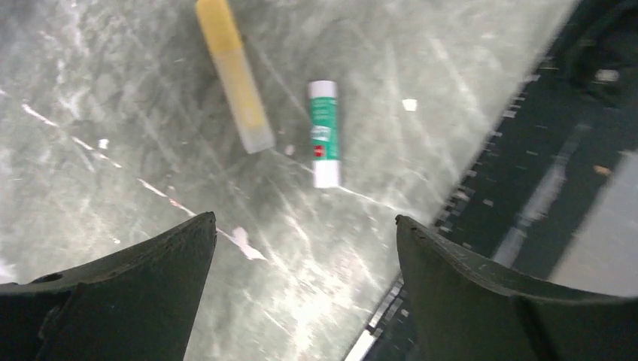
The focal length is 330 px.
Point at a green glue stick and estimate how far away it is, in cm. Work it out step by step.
Position in the image: (322, 89)
Opposite edges: (322, 80), (327, 187)
Apparent size = sqrt((327 - 322)^2 + (187 - 80)^2) = 107 px
Real size ≈ 8.1 cm
Depth = focal length * real size / apparent size = 330 * 8.1 / 107 = 25.0 cm
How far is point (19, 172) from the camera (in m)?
0.241
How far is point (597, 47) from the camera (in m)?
0.275
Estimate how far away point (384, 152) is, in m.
0.270
